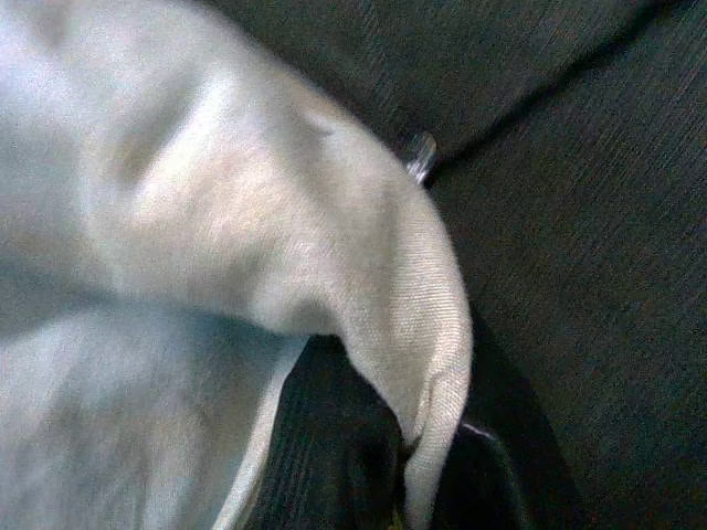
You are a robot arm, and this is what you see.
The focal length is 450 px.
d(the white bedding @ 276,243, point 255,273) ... 5 millimetres
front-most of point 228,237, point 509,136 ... Point 228,237
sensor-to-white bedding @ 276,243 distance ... 64 millimetres
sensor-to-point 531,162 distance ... 84 millimetres
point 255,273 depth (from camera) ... 65 millimetres
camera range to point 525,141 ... 84 millimetres
